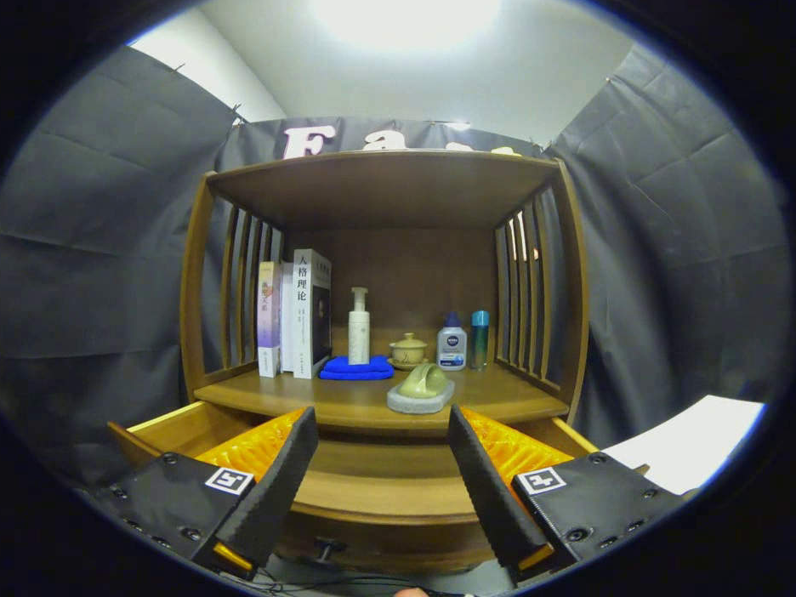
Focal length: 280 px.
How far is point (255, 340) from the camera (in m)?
0.51
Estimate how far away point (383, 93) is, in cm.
201.9
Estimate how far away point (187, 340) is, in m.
0.31
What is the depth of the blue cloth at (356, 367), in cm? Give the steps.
Physical span ≈ 12.6 cm
Endpoints: (323, 367), (392, 367)
Span in pixels = 392 - 323 = 69 px
Distance from the camera = focal length * physical span / span in pixels = 280 * 12.6 / 69 = 51.1 cm
